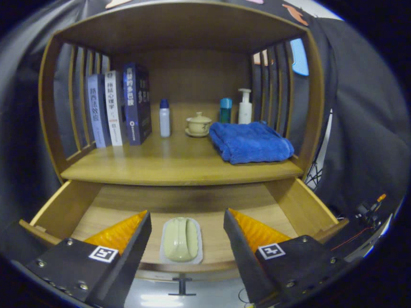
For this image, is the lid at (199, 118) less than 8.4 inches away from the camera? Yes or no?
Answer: no
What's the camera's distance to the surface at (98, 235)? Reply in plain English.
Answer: I'd say 3.0 inches.
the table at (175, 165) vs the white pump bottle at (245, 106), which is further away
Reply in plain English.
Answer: The white pump bottle.
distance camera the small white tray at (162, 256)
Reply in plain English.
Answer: It's roughly 8.0 inches from the lens.
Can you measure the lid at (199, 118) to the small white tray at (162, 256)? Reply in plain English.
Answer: The distance is about 16.8 inches.
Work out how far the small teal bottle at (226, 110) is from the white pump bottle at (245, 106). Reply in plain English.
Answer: They're about 2.8 inches apart.
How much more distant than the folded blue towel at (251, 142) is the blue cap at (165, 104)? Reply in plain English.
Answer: It's 5.2 inches deeper.
